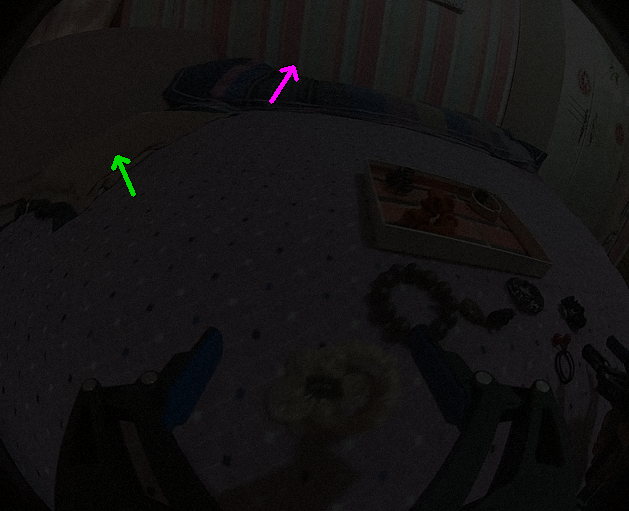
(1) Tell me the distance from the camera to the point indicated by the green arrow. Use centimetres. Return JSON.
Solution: {"estimate_cm": 39.9}
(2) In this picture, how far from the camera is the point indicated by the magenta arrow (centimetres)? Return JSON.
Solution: {"estimate_cm": 129.5}
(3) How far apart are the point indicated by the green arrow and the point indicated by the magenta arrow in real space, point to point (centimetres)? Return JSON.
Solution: {"estimate_cm": 143.7}
